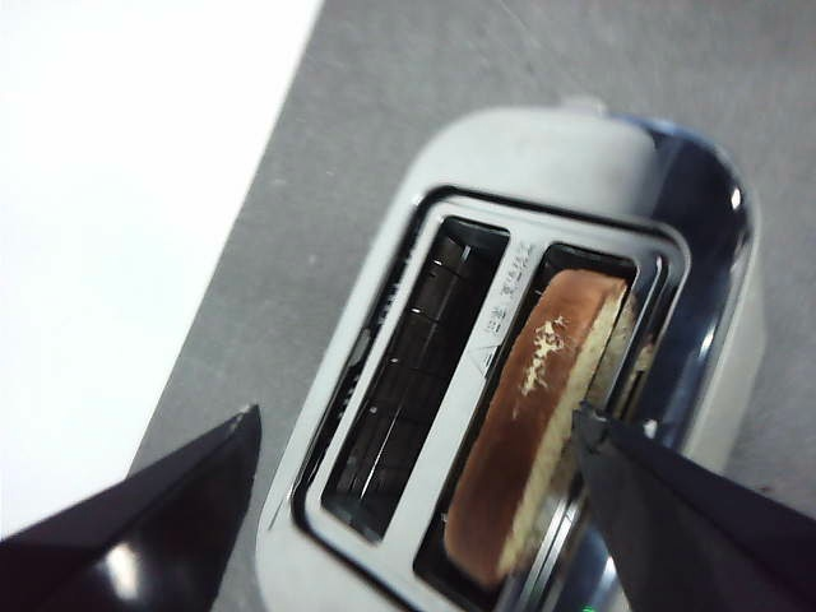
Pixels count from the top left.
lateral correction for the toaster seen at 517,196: Right.
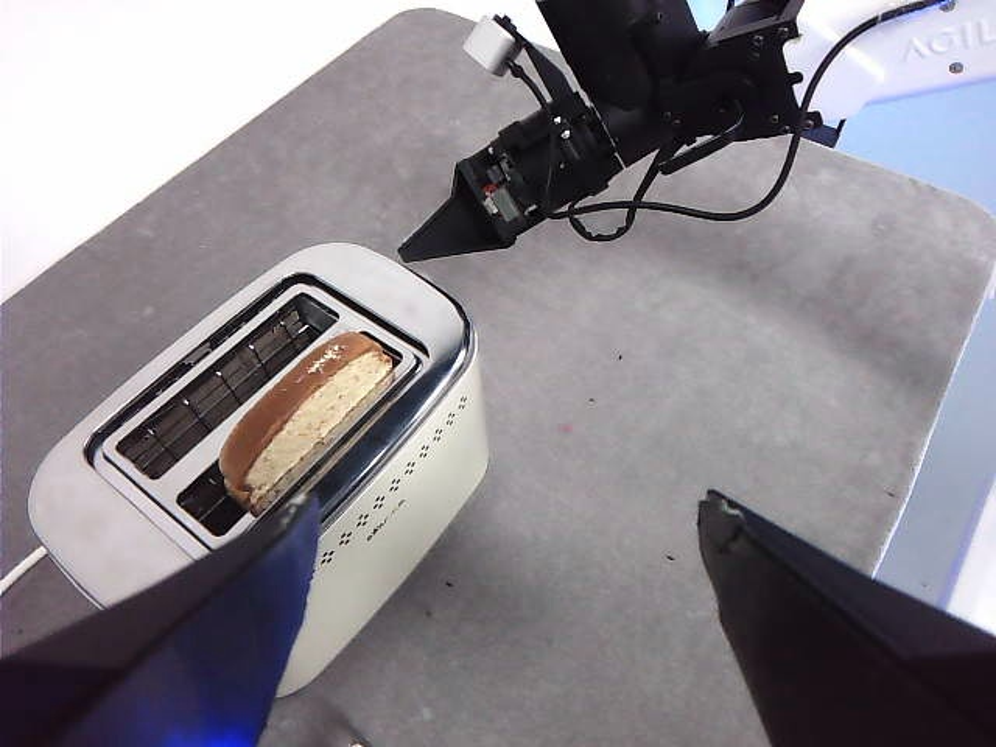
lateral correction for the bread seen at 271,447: Left.
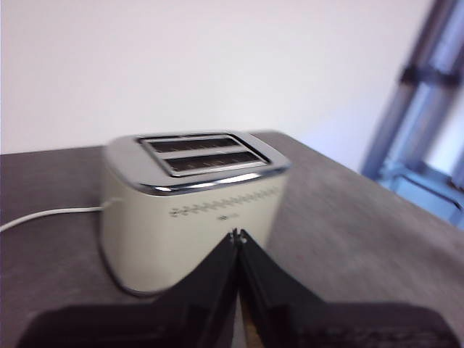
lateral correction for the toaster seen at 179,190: Left.
